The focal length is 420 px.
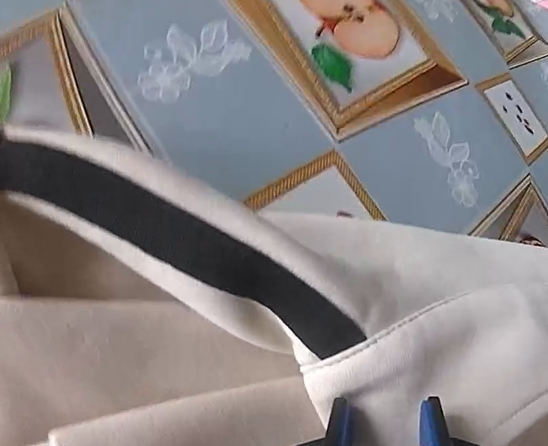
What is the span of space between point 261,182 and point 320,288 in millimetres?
64

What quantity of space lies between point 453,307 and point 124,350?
10.8cm

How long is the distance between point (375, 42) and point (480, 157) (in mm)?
95

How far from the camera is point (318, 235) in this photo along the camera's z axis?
0.485 ft

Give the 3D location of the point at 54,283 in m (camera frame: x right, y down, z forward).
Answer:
(-0.067, 0.014, 0.112)

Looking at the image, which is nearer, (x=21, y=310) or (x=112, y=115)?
(x=21, y=310)

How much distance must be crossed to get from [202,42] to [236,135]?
55 millimetres

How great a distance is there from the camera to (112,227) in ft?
0.357

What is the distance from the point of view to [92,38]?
0.536 feet

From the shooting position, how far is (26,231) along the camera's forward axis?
4.43 inches

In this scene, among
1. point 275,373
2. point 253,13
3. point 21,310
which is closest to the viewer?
point 21,310

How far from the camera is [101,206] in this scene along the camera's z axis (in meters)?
0.108

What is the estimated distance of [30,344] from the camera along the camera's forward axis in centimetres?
9.7

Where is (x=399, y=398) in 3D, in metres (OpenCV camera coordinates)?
(0.038, 0.054, 0.116)

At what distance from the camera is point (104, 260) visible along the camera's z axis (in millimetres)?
124

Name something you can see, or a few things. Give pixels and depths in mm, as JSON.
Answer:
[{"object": "cream garment", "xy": [123, 372], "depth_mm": 104}, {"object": "tablecloth", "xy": [218, 34], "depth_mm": 188}]

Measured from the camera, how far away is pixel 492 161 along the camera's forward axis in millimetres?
232

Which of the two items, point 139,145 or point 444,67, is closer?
point 139,145
